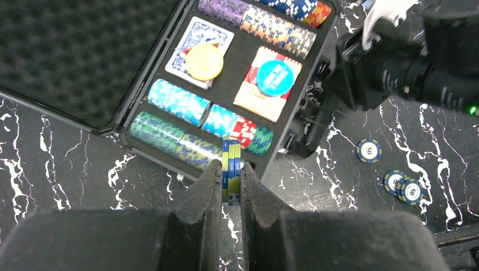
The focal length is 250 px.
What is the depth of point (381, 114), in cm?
39.6
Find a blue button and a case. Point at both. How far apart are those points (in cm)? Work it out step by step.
Blue button: pixel (275, 76), depth ~ 32.0 cm
Case: pixel (80, 71), depth ~ 30.4 cm
Difference in the image plane ~ 24.7 cm
Depth difference = 32.0 - 30.4 = 1.6 cm
Total distance = sqrt(difference in the image plane**2 + depth difference**2) = sqrt(24.7**2 + 1.6**2) = 24.8 cm
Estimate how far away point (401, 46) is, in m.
0.242
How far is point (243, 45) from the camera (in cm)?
33.2
